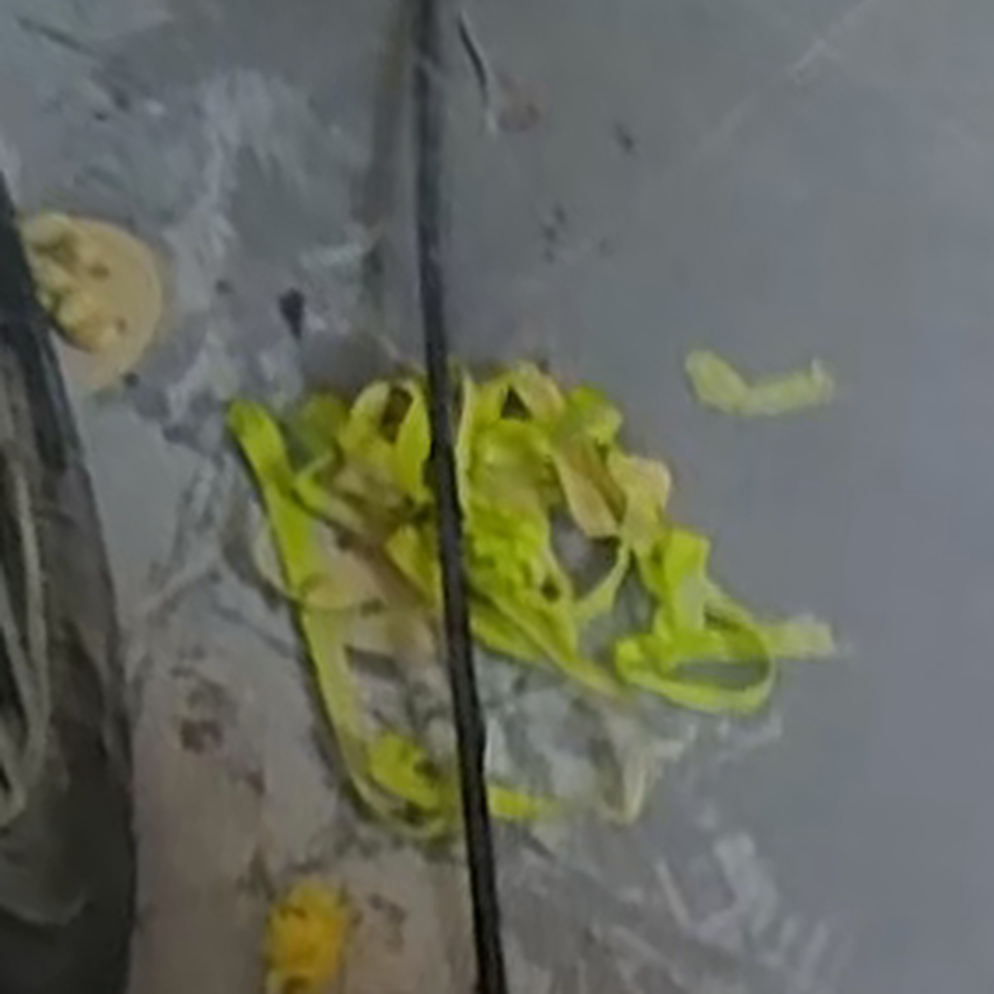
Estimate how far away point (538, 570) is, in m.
0.911
